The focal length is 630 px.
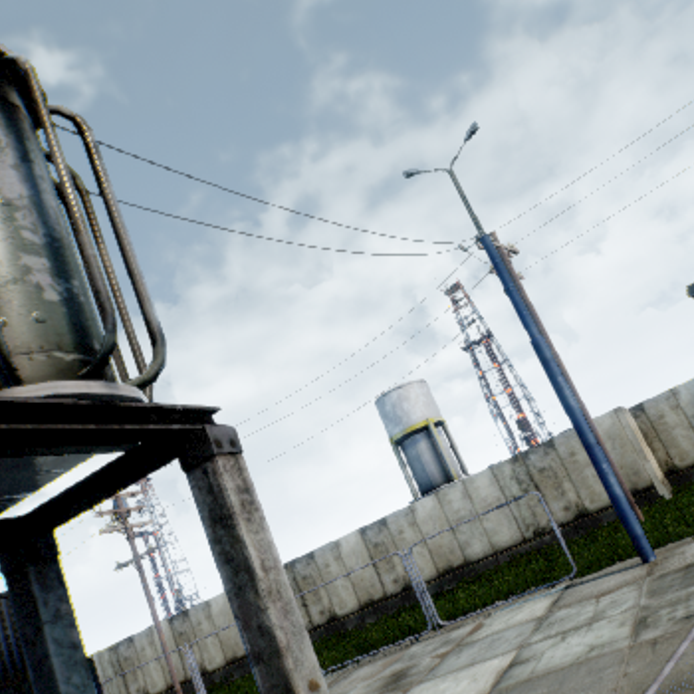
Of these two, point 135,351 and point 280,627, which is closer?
point 280,627

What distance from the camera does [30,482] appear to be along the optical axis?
4.96m

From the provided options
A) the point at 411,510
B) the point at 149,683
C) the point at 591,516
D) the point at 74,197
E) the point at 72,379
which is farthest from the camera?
the point at 149,683

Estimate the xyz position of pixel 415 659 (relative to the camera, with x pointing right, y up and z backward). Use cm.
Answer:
(147, -659, -1288)

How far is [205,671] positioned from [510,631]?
69.9 ft

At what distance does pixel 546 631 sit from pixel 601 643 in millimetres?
2260

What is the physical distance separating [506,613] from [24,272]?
492 inches

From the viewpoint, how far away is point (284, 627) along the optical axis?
4.25 m

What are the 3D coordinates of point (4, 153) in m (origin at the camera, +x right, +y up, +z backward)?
(-2.29, 1.29, -4.57)

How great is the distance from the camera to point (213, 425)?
4.83 metres

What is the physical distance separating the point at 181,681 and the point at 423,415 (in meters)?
22.3

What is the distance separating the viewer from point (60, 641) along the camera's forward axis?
526 cm

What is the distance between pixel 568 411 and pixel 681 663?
7368mm

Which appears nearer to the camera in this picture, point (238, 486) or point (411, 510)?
point (238, 486)

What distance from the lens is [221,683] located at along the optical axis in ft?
86.3

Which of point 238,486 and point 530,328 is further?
point 530,328

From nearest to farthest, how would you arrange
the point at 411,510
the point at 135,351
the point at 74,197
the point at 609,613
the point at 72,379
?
1. the point at 72,379
2. the point at 74,197
3. the point at 135,351
4. the point at 609,613
5. the point at 411,510

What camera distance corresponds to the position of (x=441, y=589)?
2331 cm

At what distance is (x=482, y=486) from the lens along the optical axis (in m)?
23.1

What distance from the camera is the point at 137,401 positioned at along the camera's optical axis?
431 cm

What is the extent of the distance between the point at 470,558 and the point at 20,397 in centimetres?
2178

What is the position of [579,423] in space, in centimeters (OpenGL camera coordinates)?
(491, -163, -1285)

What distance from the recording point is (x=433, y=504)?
942 inches
